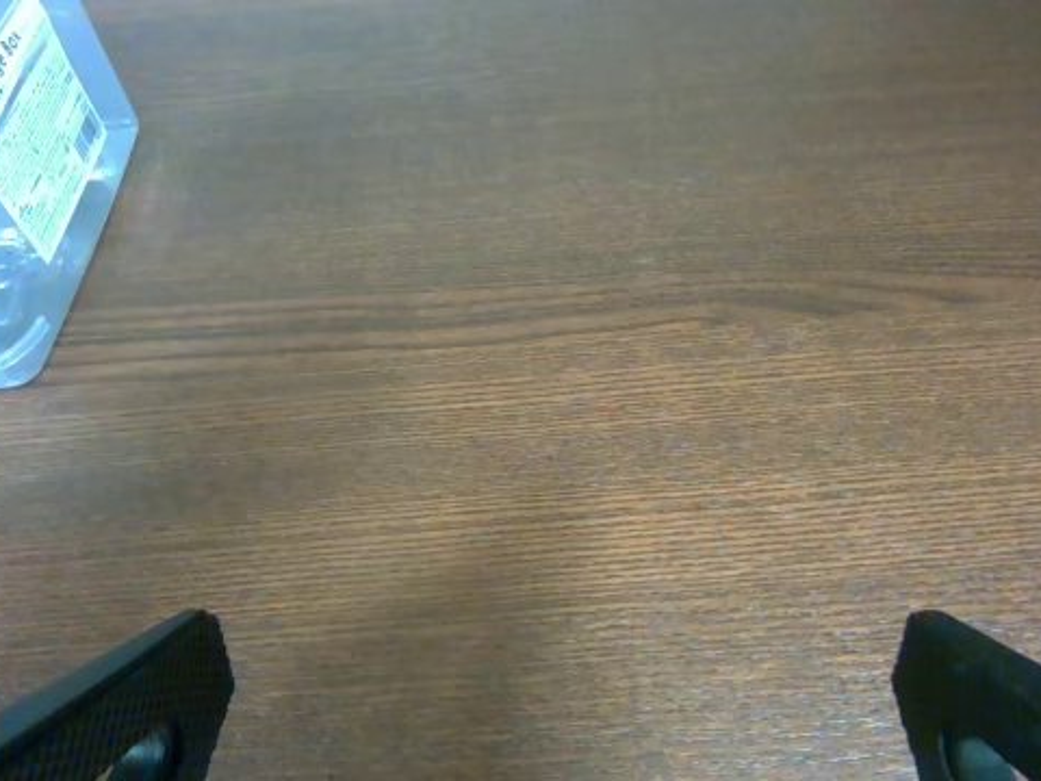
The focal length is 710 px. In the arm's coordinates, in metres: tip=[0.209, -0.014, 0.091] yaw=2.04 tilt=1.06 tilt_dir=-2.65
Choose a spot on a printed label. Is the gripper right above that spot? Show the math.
Printed label: pixel (22, 111)
Where the gripper would land: (563, 764)
Offset right in the picture ≈ -0.185 m
Offset up in the picture ≈ 0.188 m
Picture right, in the arm's axes = (cos(yaw), sin(yaw)) = (cos(2.04), sin(2.04)) = (-0.452, 0.892)
Picture up, in the arm's axes = (-sin(yaw), cos(yaw)) = (-0.892, -0.452)
Move = offset right × picture right + offset up × picture up = -0.185 × (-0.452, 0.892) + 0.188 × (-0.892, -0.452) = (-0.084, -0.250) m
Target = tip + move = (0.209, -0.014) + (-0.084, -0.250) = (0.125, -0.264) m
Distance to move = √((-0.084)² + (-0.250)²) = 0.264 m
Lined up (within 0.02 m)? 0.264 ≥ 0.02, so no
